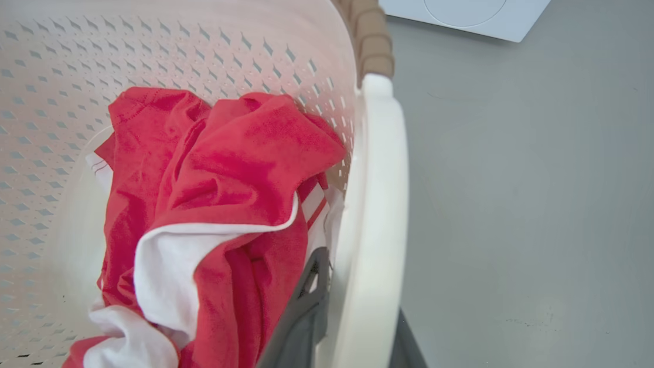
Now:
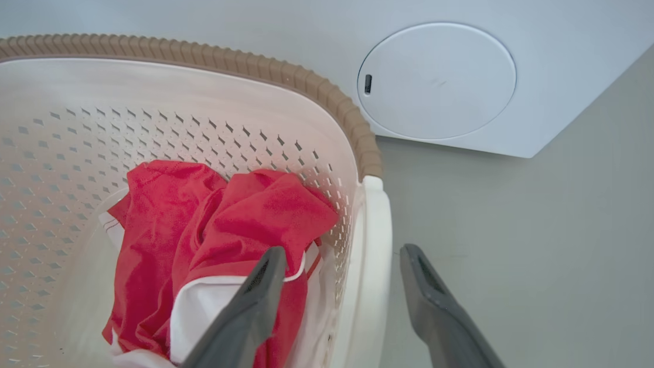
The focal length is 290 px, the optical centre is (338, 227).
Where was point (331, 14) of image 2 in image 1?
out of view
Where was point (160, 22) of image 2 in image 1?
out of view
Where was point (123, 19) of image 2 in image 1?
out of view
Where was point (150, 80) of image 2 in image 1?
out of view
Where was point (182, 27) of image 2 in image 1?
out of view
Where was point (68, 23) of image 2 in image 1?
out of view
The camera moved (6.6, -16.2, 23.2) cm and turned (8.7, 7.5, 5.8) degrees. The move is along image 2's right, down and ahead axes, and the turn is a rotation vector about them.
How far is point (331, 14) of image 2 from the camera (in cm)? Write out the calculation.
Same point in image 1: out of view, so can't triangulate
Depth by eye ≈ 20.1 cm
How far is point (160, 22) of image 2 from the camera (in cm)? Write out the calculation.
Same point in image 1: out of view, so can't triangulate
Depth by eye ≈ 22.2 cm
